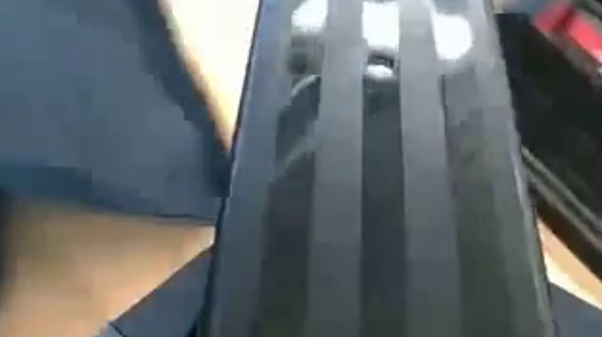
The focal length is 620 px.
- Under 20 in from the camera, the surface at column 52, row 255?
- Yes.
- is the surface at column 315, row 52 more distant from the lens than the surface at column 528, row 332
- Yes.
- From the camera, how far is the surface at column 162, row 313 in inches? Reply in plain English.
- It's about 3.0 in away.
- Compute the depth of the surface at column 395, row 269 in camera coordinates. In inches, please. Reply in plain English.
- About 2.7 in.
